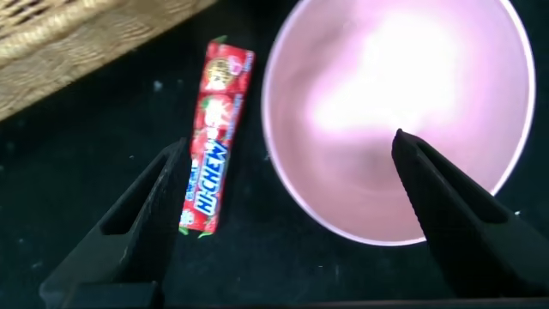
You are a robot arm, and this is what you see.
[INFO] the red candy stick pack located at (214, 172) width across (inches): 1.0
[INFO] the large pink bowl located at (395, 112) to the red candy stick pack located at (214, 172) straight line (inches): 5.3
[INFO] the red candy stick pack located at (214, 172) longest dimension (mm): 124
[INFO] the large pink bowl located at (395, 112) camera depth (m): 0.199
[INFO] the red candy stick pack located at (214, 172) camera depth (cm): 18.1
